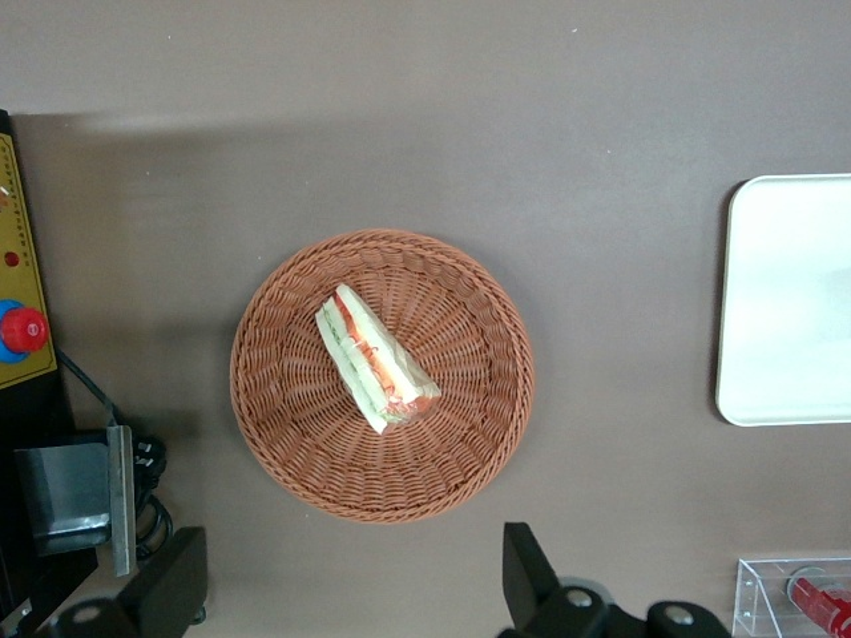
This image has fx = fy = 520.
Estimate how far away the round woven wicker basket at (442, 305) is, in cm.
49.8
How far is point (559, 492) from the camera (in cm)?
57.7
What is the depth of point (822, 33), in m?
0.51
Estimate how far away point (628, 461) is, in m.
0.57
